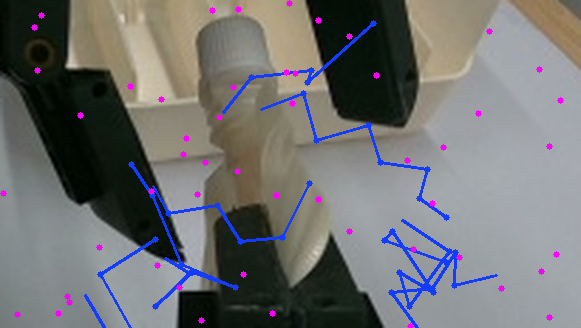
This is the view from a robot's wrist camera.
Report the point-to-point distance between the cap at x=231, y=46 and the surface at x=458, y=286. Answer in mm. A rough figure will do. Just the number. 215
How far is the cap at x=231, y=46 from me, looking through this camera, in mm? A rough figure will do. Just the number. 131
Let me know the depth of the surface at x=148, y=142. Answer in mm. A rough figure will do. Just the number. 295
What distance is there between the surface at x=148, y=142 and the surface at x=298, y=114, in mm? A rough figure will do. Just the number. 78
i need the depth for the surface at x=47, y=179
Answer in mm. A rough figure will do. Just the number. 290
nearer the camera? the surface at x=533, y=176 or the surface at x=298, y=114 surface at x=298, y=114
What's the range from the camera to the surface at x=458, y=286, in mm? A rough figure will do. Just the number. 305
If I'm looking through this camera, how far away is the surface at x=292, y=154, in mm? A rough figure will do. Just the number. 115
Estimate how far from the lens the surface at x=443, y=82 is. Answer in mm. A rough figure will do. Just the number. 339
